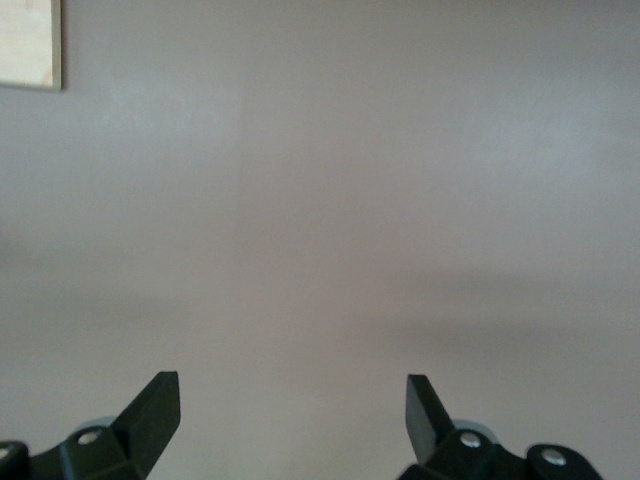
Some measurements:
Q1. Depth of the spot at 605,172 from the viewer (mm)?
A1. roughly 513 millimetres

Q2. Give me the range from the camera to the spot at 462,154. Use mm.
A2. roughly 510 millimetres

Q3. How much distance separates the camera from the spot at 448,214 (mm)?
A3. roughly 524 millimetres

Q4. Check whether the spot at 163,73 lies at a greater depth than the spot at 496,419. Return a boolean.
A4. false

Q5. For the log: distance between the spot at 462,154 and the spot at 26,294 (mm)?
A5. roughly 637 millimetres

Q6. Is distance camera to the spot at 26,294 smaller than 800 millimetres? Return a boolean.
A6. true

